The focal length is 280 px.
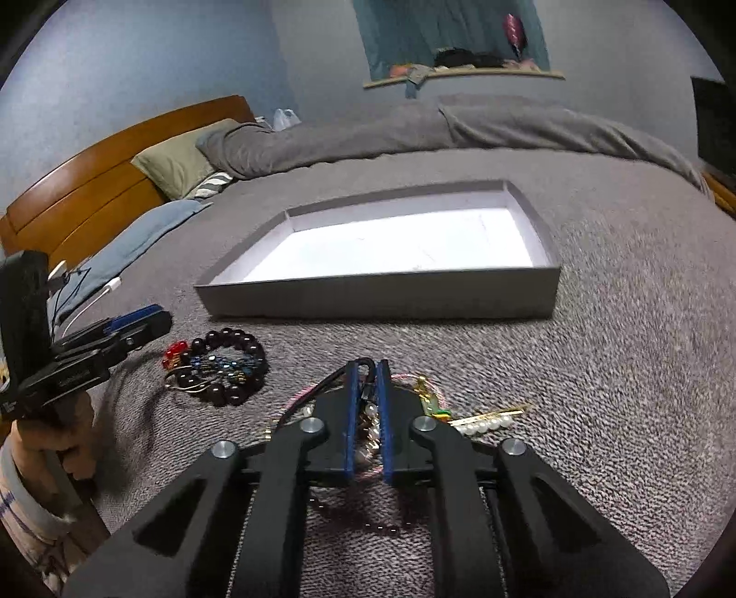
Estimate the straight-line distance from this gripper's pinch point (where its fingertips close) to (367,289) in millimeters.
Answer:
62

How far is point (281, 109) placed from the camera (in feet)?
6.064

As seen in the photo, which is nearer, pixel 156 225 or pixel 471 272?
pixel 471 272

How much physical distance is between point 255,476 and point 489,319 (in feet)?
0.487

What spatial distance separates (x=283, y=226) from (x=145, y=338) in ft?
0.821

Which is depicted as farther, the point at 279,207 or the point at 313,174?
the point at 313,174

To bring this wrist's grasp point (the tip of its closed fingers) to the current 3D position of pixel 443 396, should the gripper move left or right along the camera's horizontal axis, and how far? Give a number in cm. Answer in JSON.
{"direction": "right", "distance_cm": 3.7}

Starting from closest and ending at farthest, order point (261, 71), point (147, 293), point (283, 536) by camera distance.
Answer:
point (283, 536) → point (147, 293) → point (261, 71)

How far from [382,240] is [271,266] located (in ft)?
0.420

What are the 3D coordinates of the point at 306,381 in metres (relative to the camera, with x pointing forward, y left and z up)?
(0.158, 0.033, -0.046)

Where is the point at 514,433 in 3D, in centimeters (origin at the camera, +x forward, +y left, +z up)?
(10.3, -6.7, -5.8)

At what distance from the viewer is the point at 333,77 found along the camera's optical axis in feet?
6.022

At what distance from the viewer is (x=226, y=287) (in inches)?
8.29

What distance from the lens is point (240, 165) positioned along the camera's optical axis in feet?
3.351

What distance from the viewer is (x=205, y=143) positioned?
1.037 metres

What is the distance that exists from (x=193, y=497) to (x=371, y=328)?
0.146m

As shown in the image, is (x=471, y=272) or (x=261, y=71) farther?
(x=261, y=71)

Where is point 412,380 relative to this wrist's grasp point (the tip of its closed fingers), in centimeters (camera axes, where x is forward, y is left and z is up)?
(1.1, -2.4, -0.4)

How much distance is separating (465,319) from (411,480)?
12.2 centimetres

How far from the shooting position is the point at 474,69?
57.82 inches

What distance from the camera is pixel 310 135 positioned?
90.2cm

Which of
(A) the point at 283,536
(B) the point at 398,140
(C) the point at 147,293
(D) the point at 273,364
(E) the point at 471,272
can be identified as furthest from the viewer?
(B) the point at 398,140

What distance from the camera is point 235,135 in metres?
1.063

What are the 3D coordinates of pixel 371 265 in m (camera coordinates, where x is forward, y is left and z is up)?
(0.251, -0.007, 0.032)

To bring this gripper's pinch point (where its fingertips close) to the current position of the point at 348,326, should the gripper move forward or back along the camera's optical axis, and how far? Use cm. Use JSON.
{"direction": "forward", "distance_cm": 5.8}

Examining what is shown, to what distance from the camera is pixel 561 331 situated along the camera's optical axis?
5.31 inches

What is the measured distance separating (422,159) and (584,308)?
546mm
